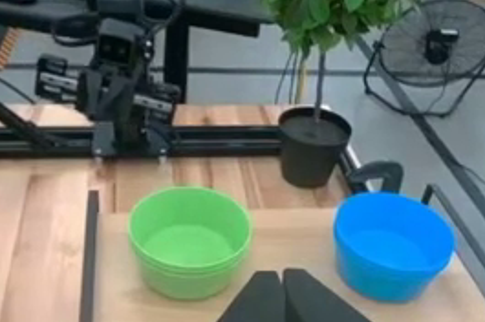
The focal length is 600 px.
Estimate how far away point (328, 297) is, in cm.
9.2
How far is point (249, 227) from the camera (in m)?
0.59
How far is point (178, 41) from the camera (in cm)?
144.8
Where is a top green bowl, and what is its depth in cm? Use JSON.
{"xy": [187, 220], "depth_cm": 63.1}
